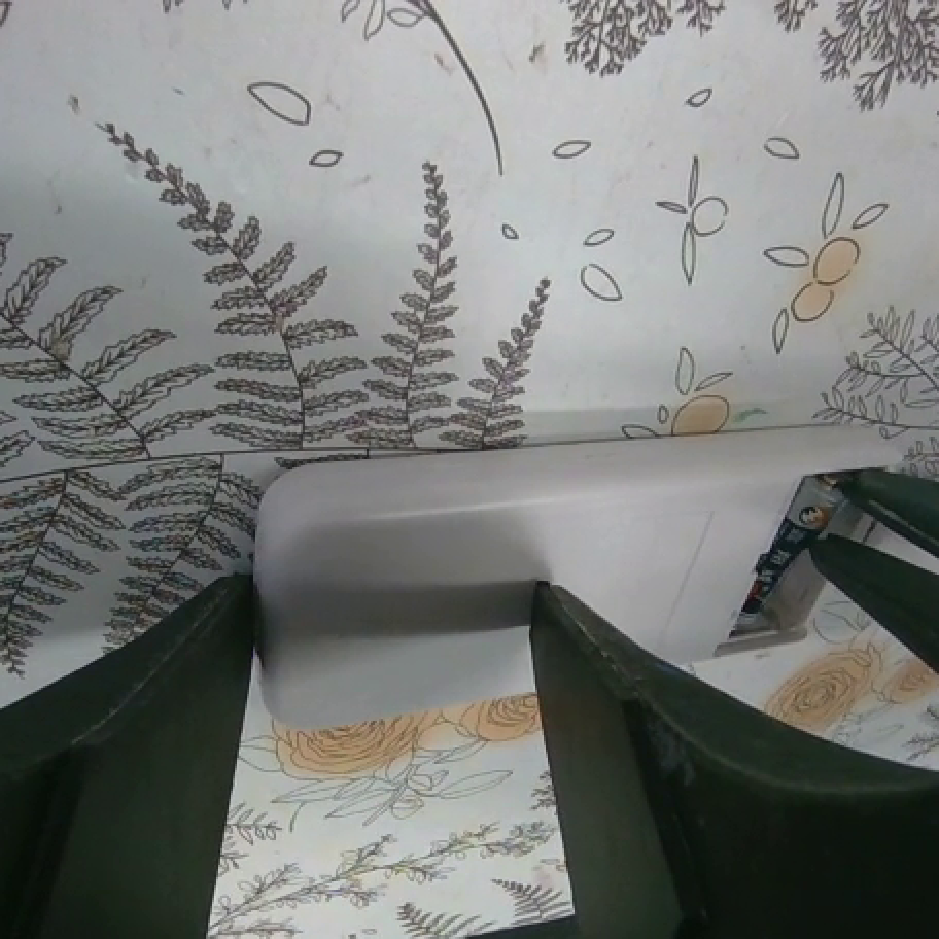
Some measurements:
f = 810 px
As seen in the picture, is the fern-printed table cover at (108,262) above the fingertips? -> yep
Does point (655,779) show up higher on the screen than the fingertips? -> nope
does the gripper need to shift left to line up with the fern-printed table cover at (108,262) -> yep
